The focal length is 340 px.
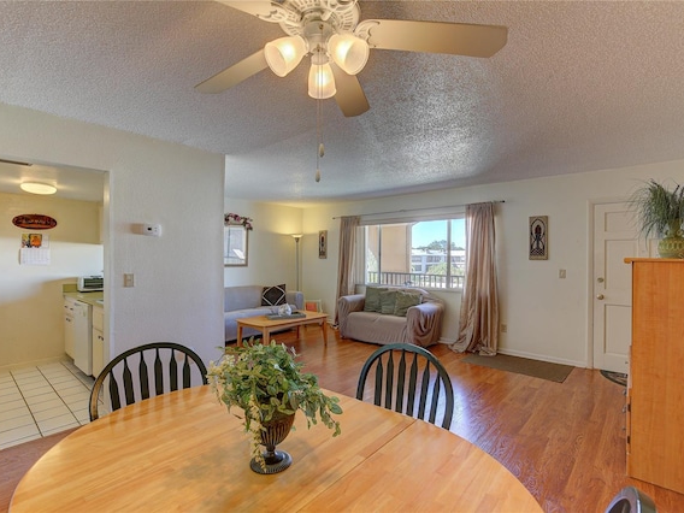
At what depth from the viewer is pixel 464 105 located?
2.27 m

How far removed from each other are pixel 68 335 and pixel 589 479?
514cm

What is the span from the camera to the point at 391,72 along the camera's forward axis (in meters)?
1.86

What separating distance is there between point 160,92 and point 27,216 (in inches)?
134

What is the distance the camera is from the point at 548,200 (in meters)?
4.31

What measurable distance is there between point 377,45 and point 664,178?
13.3 ft

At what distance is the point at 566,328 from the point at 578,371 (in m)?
0.51

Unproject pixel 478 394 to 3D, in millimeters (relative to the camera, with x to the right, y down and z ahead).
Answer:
(1292, 1308, 3292)

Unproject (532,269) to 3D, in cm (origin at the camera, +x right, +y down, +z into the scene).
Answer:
(243, 16, 445)

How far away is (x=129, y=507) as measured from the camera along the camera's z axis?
2.74 ft

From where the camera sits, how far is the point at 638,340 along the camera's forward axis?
213 cm

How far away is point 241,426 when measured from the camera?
123 cm

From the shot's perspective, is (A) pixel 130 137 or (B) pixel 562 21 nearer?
(B) pixel 562 21

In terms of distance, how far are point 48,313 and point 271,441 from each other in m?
4.68

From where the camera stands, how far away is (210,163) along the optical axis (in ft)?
10.5

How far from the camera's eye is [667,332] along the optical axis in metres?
2.05

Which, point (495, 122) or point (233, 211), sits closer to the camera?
point (495, 122)

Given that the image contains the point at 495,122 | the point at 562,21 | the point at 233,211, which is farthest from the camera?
the point at 233,211

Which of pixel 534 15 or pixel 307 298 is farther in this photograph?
pixel 307 298

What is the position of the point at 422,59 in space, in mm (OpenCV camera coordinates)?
(402, -993, 1746)

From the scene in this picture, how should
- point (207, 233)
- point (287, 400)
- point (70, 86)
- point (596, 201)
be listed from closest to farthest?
point (287, 400), point (70, 86), point (207, 233), point (596, 201)

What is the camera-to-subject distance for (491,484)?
3.09ft

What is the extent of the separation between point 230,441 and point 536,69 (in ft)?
7.34
